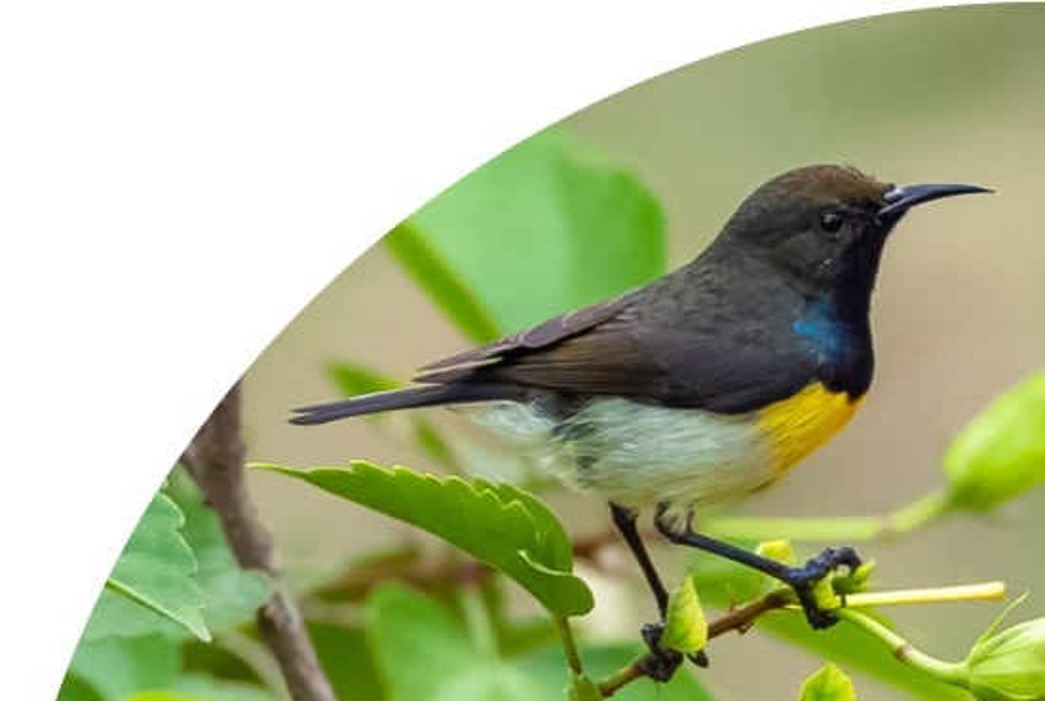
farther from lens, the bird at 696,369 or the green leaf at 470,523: the bird
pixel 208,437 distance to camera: 41.5 centimetres
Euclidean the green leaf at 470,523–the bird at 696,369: 7.7 centimetres
